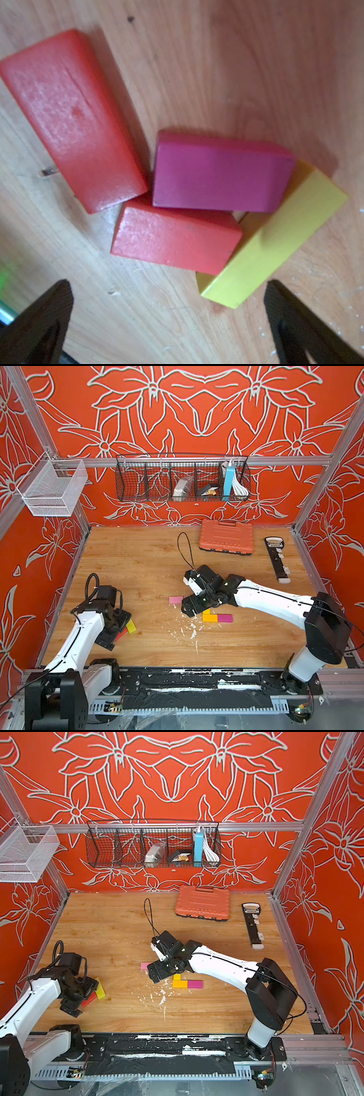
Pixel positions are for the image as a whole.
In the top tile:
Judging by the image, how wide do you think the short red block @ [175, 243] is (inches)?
Approx. 1.2in.

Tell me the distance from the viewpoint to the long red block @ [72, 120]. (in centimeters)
Approx. 7.6cm.

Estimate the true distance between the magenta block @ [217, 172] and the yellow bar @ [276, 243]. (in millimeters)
Approx. 55mm.

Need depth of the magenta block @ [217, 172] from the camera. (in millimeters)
Approx. 91mm.

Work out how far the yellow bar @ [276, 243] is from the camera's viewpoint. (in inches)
Approx. 4.4in.

